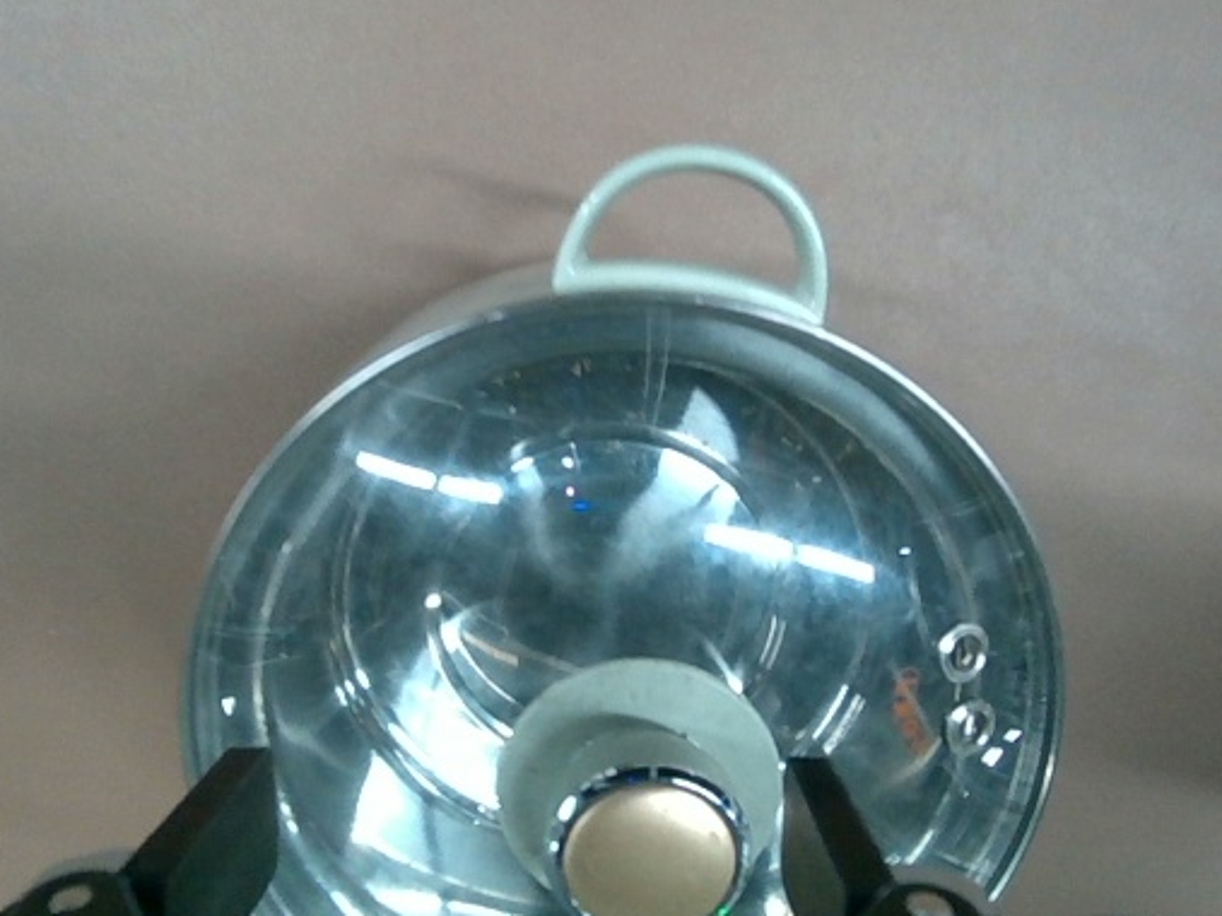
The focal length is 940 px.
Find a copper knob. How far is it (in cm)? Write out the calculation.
Pixel: (647, 856)
Edges: (566, 887), (733, 832)
Size in the image = √((733 - 566)² + (887 - 832)²) = 176 px
Real size ≈ 3.7 cm
Depth = focal length · real size / size in the image = 940 · 3.7 / 176 = 19.8 cm
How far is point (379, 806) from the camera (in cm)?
28.0
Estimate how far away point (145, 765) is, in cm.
39.9
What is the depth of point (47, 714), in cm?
39.2
